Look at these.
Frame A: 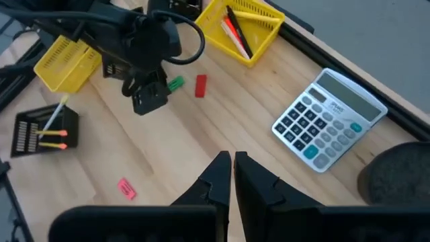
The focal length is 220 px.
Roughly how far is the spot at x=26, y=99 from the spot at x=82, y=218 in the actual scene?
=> About 0.786 m
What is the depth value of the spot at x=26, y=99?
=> About 0.620 m
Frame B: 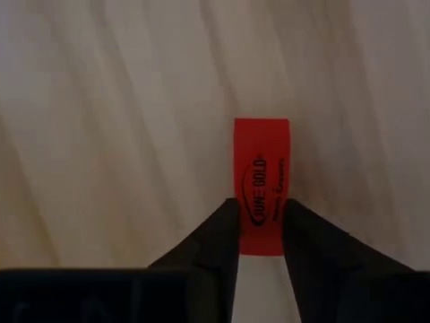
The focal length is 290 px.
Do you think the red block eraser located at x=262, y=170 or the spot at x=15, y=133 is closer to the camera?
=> The red block eraser located at x=262, y=170
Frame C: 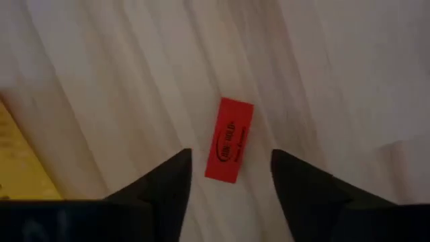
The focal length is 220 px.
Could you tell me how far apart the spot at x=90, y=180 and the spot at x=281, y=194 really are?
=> About 0.122 m
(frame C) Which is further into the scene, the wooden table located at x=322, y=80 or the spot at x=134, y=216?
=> The wooden table located at x=322, y=80
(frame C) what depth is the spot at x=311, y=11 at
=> About 0.129 m
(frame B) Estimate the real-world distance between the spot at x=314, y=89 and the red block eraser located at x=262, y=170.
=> About 0.038 m
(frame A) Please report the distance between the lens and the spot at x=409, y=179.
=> About 0.266 m
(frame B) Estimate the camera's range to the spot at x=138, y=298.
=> About 0.035 m
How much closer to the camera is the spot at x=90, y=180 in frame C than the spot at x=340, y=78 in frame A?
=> 0.214 m
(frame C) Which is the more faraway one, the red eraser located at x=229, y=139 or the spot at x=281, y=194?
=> The red eraser located at x=229, y=139
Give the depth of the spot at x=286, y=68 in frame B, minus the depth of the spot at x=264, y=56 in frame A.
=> -0.343 m
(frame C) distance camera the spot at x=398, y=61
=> About 0.130 m
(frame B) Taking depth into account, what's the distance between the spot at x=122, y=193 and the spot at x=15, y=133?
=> About 0.050 m
